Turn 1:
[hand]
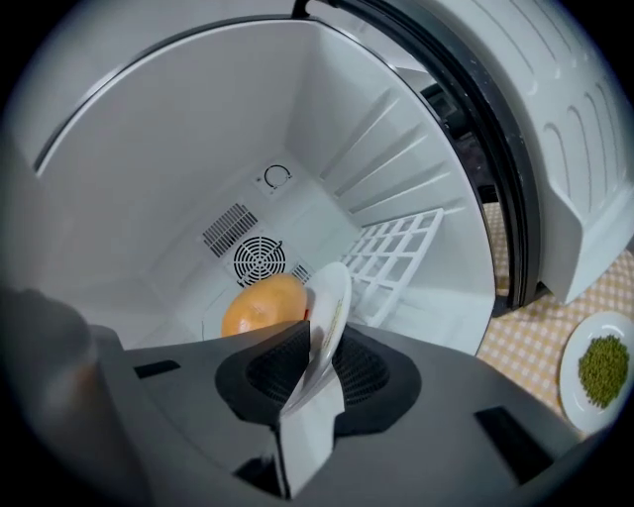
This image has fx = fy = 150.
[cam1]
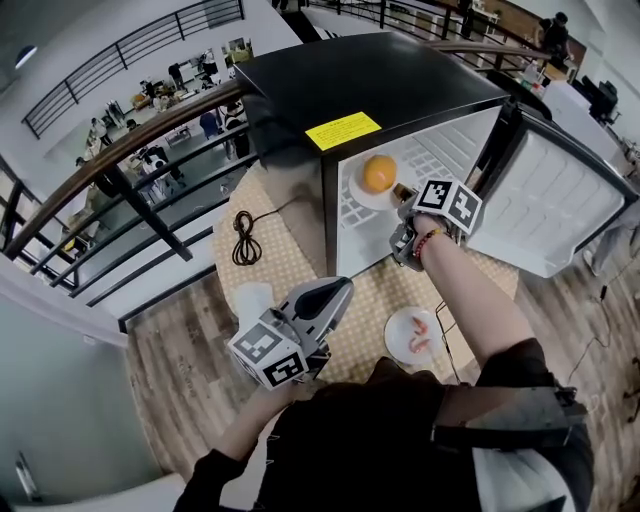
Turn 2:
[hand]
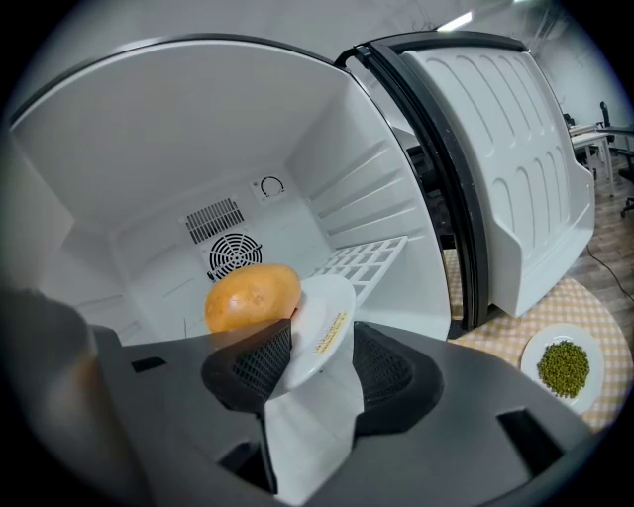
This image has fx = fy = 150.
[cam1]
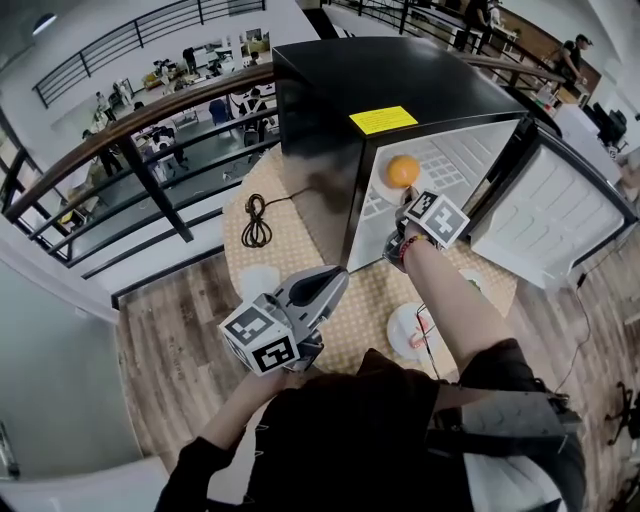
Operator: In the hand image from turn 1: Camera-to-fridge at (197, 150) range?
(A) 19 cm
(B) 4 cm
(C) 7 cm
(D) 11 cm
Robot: (D) 11 cm
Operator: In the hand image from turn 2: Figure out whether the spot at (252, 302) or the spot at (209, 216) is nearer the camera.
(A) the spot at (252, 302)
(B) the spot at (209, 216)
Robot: (A) the spot at (252, 302)
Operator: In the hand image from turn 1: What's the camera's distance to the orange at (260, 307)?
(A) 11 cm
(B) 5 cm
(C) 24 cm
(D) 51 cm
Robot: (A) 11 cm
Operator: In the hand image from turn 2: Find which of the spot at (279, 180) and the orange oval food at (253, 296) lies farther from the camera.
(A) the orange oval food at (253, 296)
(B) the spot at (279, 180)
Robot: (B) the spot at (279, 180)
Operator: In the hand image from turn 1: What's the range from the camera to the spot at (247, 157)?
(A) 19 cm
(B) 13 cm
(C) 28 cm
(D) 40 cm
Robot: (A) 19 cm
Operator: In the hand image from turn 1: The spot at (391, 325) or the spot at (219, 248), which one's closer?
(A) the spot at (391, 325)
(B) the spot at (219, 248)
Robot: (B) the spot at (219, 248)
